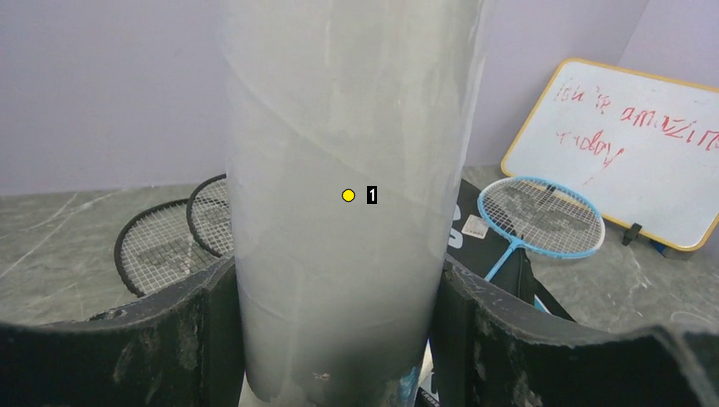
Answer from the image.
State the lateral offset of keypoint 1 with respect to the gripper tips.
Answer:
0.4 centimetres right
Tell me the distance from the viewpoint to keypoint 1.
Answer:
7.3 centimetres
